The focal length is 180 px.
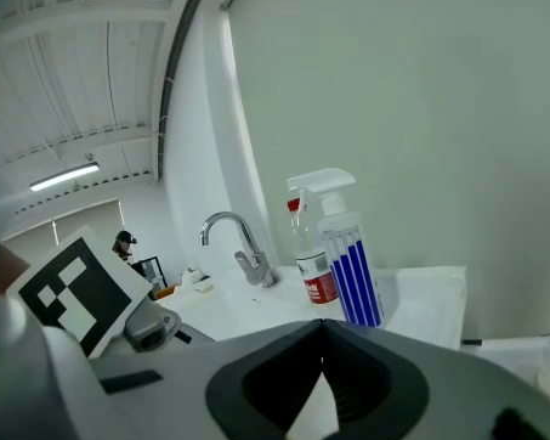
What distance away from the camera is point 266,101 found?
724 millimetres

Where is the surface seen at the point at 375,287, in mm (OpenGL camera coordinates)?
(130, -90, -207)

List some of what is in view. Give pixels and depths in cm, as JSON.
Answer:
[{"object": "tap", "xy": [255, 268], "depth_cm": 51.3}]

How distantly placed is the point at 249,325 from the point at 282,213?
1.487 ft

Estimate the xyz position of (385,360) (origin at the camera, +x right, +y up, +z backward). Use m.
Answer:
(0.039, -0.055, -0.051)

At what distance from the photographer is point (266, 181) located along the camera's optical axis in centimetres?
83.9

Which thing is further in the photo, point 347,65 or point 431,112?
point 347,65

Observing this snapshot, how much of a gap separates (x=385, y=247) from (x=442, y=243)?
6.15 inches

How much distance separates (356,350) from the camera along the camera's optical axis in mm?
64

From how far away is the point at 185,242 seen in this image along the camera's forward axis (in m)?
2.503

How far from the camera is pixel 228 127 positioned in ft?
2.844

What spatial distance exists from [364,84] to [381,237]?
1.387 ft

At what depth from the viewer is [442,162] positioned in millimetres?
279

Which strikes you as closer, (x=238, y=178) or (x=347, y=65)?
(x=347, y=65)

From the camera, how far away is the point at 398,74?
30.3cm

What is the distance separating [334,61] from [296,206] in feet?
1.586

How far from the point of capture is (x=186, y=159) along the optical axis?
4.619ft

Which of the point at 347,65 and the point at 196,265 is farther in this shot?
the point at 196,265
